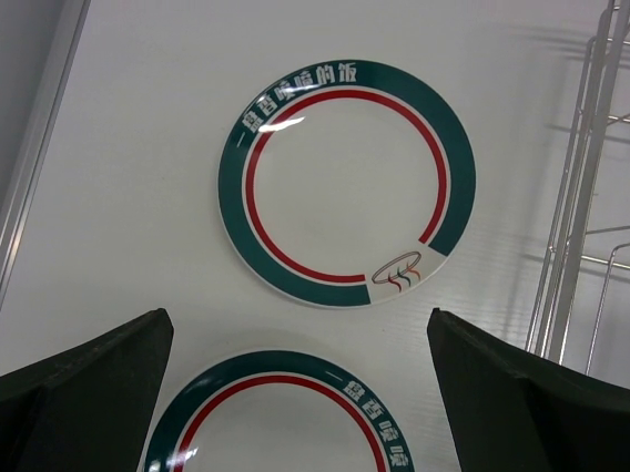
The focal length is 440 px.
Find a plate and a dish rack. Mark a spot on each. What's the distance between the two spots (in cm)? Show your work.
Plate: pixel (348, 171), depth ≈ 35.2 cm
Dish rack: pixel (625, 71), depth ≈ 34.4 cm
Gap in the image plane ≈ 23.4 cm
Depth gap = 35.2 - 34.4 = 0.8 cm
Total distance = √(gap in the image plane² + depth gap²) = √(23.4² + 0.8²) = 23.4 cm
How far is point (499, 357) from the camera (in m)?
0.098
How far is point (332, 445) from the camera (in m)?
0.316
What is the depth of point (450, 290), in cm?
33.0
